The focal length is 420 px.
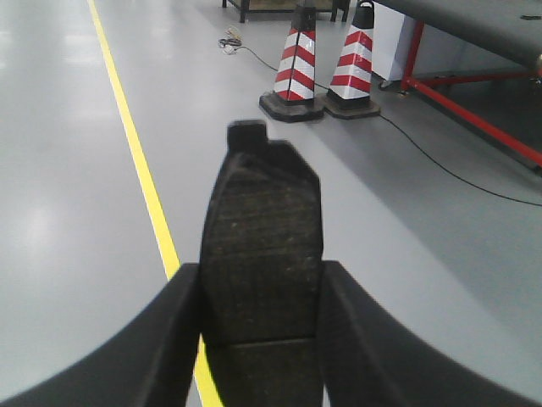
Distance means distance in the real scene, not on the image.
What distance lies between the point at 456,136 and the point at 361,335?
2.74 meters

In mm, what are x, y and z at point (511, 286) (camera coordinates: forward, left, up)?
(1565, -938, -376)

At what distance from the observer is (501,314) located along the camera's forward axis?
1.45m

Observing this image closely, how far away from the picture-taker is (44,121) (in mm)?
2290

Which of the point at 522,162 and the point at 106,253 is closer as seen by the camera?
the point at 106,253

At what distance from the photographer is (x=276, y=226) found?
0.12 metres

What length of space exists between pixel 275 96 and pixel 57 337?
187.7 centimetres

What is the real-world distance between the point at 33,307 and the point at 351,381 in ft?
4.81

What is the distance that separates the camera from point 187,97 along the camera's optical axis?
2684 mm

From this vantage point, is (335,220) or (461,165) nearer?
(335,220)

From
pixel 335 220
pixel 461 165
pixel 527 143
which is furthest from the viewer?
pixel 527 143

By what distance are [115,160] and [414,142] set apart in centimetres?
165.8

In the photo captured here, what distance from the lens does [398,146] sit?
7.869 ft

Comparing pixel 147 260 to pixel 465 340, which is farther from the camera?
pixel 147 260

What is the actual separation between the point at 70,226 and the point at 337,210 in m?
1.10

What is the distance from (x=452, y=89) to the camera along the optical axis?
311.2 centimetres

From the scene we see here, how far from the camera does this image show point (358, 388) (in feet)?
0.28

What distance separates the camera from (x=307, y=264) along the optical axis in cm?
12.2

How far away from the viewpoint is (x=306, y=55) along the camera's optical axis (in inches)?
96.48

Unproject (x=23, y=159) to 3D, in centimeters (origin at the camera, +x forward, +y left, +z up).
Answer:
(197.8, 111.2, 11.9)

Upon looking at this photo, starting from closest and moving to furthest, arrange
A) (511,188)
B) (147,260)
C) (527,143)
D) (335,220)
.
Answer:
(147,260), (335,220), (511,188), (527,143)

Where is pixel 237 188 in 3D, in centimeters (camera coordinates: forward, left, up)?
(12.3, 0.7, -0.1)

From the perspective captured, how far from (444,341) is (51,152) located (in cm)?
187.0
